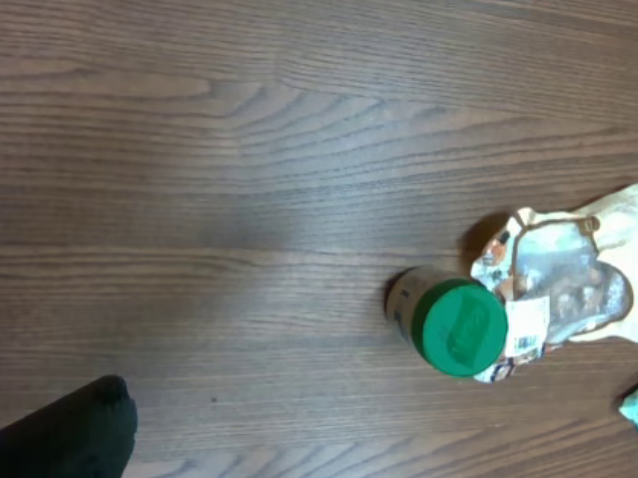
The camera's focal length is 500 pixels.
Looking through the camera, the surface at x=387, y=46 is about 387 mm away.
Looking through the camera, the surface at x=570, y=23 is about 411 mm away.
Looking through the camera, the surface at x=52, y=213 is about 361 mm away.
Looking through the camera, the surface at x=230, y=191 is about 379 mm away.
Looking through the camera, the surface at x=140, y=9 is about 358 mm away.
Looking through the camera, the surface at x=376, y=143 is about 393 mm away.
